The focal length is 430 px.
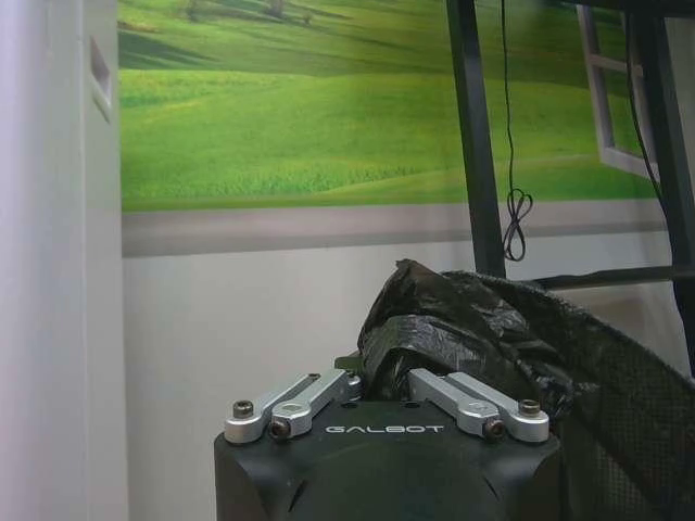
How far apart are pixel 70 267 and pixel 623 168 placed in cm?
120.1

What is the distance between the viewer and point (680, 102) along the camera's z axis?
1.04 metres

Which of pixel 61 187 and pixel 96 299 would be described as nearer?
pixel 61 187

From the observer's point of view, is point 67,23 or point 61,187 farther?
point 67,23

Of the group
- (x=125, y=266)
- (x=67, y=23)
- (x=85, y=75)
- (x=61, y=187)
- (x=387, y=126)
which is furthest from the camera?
(x=387, y=126)

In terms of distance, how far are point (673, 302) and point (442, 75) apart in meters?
0.80

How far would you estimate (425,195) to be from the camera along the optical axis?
931 millimetres

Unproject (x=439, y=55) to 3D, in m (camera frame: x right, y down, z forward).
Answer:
(0.212, -0.491, 0.983)

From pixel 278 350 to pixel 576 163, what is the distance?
834mm

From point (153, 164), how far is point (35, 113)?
0.51 m

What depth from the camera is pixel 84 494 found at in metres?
0.37

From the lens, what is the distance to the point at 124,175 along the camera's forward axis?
79.0 cm

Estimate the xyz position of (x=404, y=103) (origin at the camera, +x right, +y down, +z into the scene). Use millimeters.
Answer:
(126, -365, 946)

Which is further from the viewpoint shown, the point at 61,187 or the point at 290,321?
the point at 290,321

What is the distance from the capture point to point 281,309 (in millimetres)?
831

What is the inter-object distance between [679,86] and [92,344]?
1.34 meters

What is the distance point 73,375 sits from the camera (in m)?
0.36

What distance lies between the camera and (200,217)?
2.674 feet

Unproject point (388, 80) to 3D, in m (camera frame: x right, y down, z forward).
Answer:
(0.090, -0.415, 0.943)

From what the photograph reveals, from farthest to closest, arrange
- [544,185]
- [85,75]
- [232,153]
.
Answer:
[544,185] > [232,153] > [85,75]

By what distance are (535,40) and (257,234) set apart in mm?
843

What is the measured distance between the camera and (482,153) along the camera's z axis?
0.82m

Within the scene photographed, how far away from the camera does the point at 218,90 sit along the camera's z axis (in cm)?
85.2
